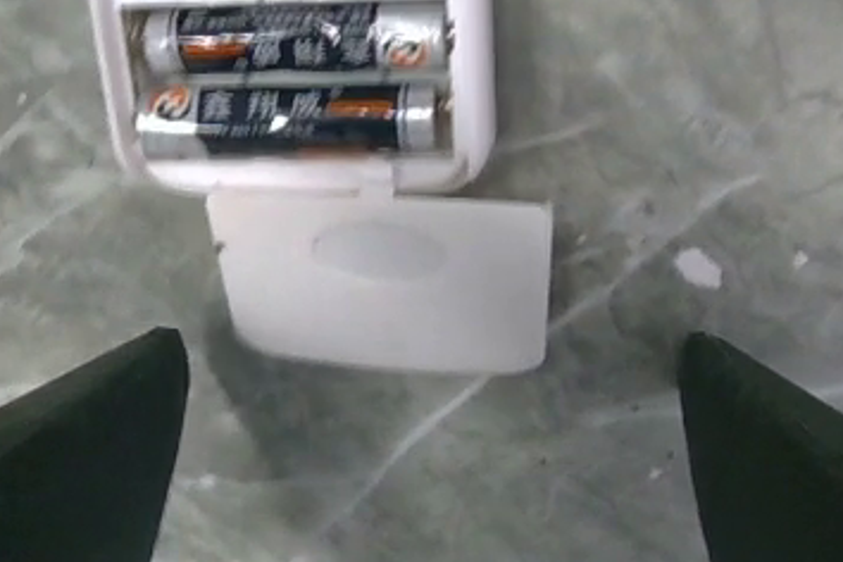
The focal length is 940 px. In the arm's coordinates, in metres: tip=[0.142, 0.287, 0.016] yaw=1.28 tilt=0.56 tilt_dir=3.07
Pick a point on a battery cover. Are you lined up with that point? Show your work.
Battery cover: at (367, 282)
Going straight down, the gripper lands at: (428, 357)
Error right in the image ≈ -0.008 m
Error up in the image ≈ 0.013 m
Image right, in the arm's axes = (cos(yaw), sin(yaw)) = (cos(1.28), sin(1.28)) = (0.287, 0.958)
Image up, in the arm's axes = (-sin(yaw), cos(yaw)) = (-0.958, 0.287)
Move = error right * image right + error up * image up = -0.008 * (0.287, 0.958) + 0.013 * (-0.958, 0.287) = (-0.015, -0.004) m
New position = tip + move = (0.142, 0.287) + (-0.015, -0.004) = (0.127, 0.283) m
Length of the move = sqrt((-0.015)^2 + (-0.004)^2) = 0.016 m
Lined up (within 0.02 m)? 0.016 < 0.02, so yes
